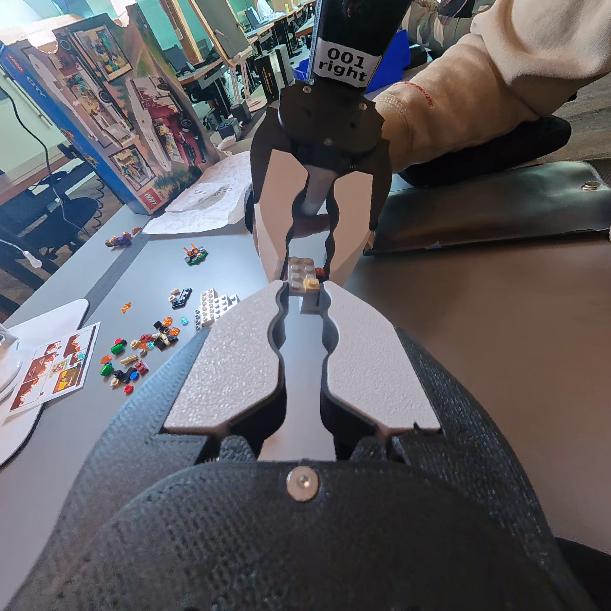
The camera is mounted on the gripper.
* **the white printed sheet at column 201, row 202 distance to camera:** 48.1 centimetres.
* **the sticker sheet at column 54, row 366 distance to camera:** 30.6 centimetres.
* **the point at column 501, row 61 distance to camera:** 25.0 centimetres.
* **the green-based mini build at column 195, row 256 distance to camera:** 37.2 centimetres.
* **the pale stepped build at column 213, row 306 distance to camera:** 27.9 centimetres.
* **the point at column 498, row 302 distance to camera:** 20.6 centimetres.
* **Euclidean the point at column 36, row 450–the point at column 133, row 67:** 58.5 centimetres.
